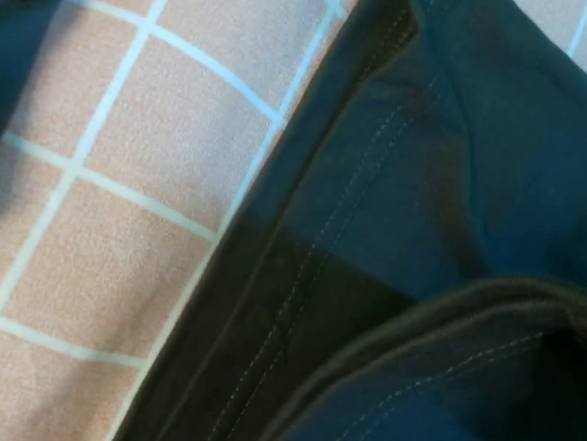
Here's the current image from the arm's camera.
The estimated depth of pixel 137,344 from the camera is 0.18 m.
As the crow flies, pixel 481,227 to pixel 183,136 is 0.10 m.
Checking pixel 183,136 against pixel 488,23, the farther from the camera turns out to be pixel 488,23.
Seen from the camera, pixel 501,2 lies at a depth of 0.21 m.
